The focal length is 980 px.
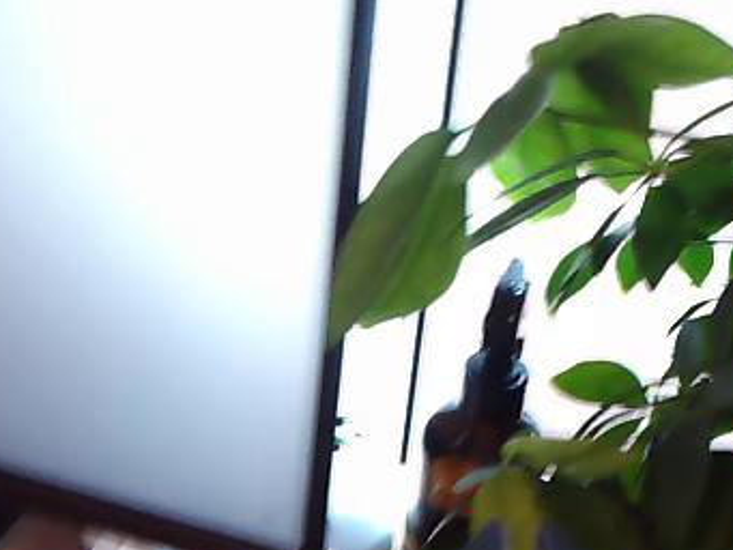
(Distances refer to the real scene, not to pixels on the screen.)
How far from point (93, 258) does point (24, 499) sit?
0.402ft

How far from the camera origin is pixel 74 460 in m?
0.39

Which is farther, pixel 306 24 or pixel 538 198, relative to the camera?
pixel 538 198

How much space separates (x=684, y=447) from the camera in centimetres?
30.3

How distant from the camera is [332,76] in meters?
0.28

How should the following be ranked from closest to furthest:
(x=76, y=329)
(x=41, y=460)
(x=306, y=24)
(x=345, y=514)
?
(x=306, y=24) < (x=76, y=329) < (x=41, y=460) < (x=345, y=514)

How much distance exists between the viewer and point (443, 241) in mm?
334

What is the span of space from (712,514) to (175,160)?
0.20 metres

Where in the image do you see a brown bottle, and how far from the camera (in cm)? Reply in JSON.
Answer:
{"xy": [480, 409], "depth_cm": 44.5}

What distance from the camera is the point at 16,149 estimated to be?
0.33 meters

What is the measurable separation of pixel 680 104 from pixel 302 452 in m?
0.20

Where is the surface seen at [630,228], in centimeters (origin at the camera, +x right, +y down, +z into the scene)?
(11.3, -2.0, 41.3)

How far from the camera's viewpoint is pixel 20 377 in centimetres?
37.8

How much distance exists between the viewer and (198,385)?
35.1cm

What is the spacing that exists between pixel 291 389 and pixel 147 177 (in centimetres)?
8.3

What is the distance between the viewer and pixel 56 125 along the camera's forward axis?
1.050 ft

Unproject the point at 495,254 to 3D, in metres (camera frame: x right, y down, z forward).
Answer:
(0.060, -0.010, 0.455)

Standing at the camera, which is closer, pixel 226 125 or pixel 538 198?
pixel 226 125
